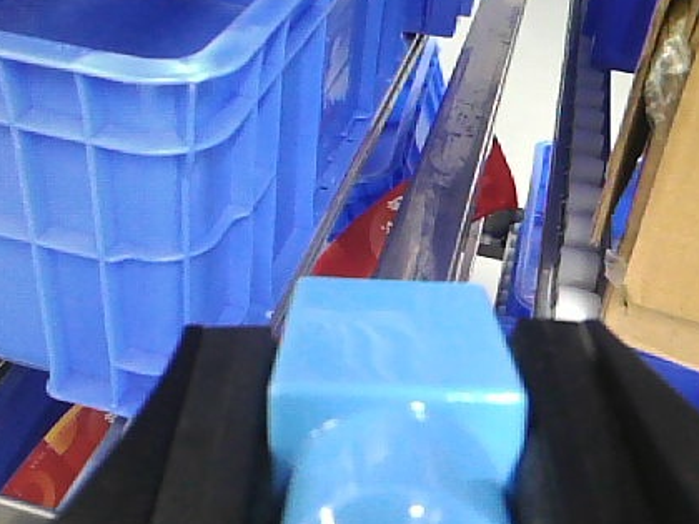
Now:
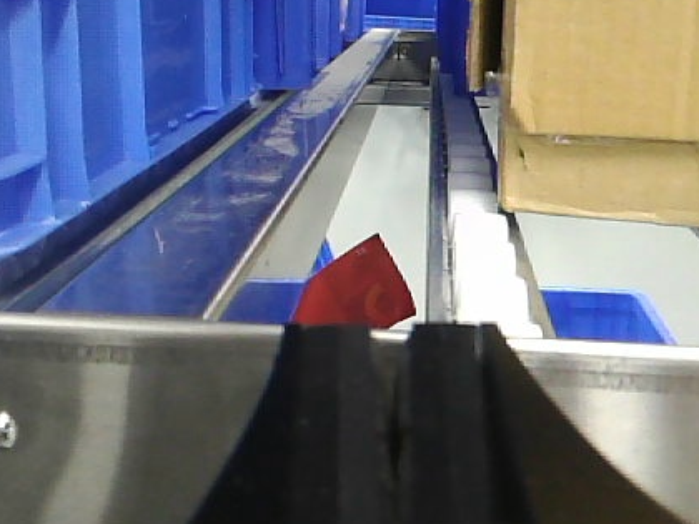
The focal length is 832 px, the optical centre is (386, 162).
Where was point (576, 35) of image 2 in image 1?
[694, 247]
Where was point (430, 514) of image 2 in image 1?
on the gripper
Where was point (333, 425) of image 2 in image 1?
on the gripper
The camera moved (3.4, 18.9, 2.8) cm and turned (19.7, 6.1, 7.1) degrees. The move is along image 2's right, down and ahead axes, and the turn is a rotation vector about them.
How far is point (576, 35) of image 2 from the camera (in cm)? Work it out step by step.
Same point in image 1: (694, 247)
Lens distortion: small
With the camera's turn undone = (694, 247) rotated by (-19.7, -6.1, -7.1) degrees = (646, 512)
Disparity in y = 512 − 35 = 477 px
Pixels from centre = 512 − 162 = 350 px
Depth = (focal length × move down − pixels from centre × move ahead) / disparity = (832 × 18.9 − 350 × 2.8) / 477 = (15724.8 − 980) / 477 = 14744.8 / 477 = 30.9 cm
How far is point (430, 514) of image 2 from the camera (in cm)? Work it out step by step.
Same point in image 1: it moves with the camera, so can't triangulate
Estimated depth ≈ 7.8 cm
